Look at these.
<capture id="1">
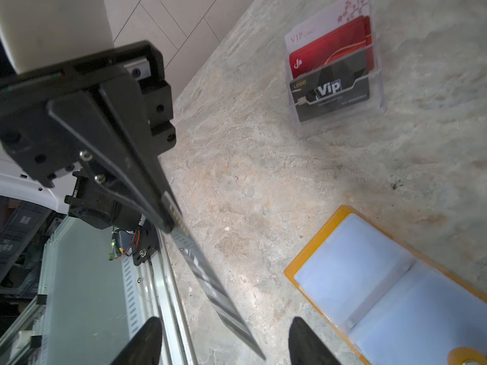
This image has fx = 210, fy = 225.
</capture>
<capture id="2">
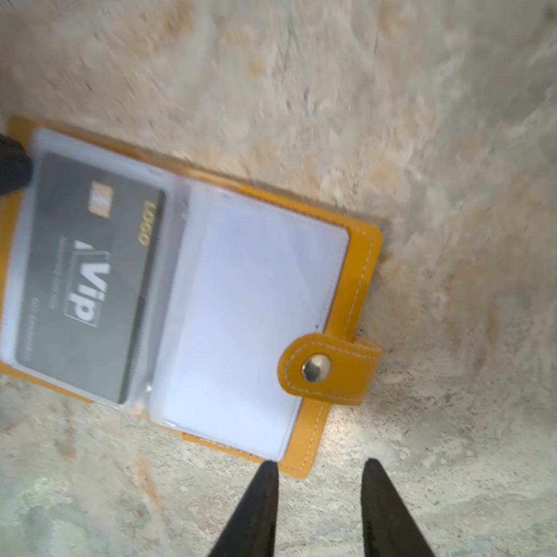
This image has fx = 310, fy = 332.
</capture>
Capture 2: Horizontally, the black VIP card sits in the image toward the left.
